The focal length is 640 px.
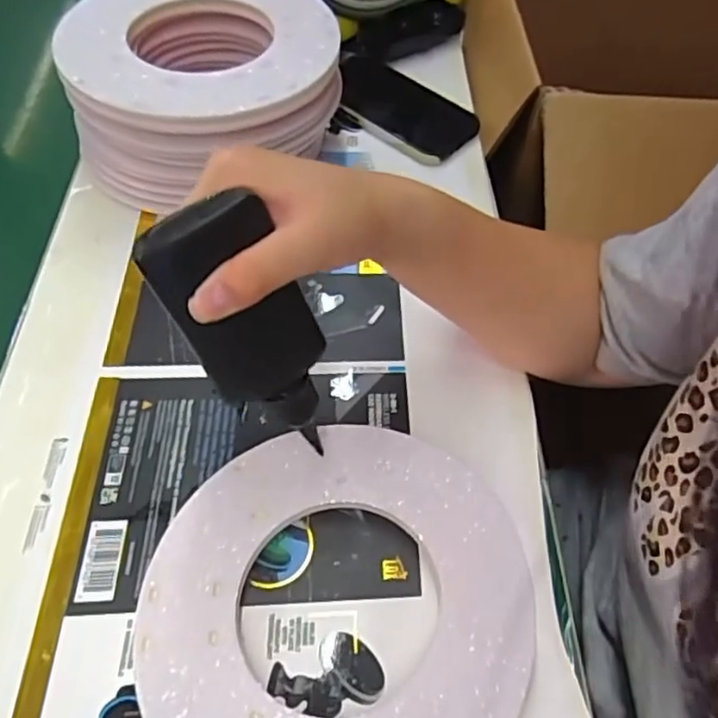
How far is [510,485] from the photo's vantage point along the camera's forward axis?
386 millimetres

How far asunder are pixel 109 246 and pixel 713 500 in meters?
0.434

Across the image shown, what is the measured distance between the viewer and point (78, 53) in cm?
44.3

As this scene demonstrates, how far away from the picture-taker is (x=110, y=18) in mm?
468

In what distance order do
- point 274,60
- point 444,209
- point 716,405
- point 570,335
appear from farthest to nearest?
point 274,60 → point 570,335 → point 444,209 → point 716,405

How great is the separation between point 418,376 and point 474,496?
9.8 cm

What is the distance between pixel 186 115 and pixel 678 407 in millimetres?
343

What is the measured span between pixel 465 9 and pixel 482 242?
434 millimetres

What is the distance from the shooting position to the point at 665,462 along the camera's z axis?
1.080 ft

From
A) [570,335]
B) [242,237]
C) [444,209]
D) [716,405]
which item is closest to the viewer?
[242,237]

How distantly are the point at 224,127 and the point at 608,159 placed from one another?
0.326 metres

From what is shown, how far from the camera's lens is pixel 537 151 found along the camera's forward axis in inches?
22.11

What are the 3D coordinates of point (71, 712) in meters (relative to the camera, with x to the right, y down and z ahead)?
(-0.135, 0.167, 0.328)

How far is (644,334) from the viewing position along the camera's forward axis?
0.377 metres

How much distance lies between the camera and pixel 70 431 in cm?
40.9

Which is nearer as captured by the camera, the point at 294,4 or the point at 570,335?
the point at 570,335

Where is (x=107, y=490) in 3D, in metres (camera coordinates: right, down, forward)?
(-0.143, 0.075, 0.389)

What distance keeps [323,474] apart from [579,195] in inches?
13.93

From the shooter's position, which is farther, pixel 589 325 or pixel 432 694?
pixel 589 325

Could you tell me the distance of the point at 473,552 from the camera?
34.9 centimetres

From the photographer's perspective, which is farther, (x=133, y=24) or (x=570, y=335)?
(x=133, y=24)

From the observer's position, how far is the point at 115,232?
50.6 centimetres

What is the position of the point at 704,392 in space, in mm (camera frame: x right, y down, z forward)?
(170, 17, 304)
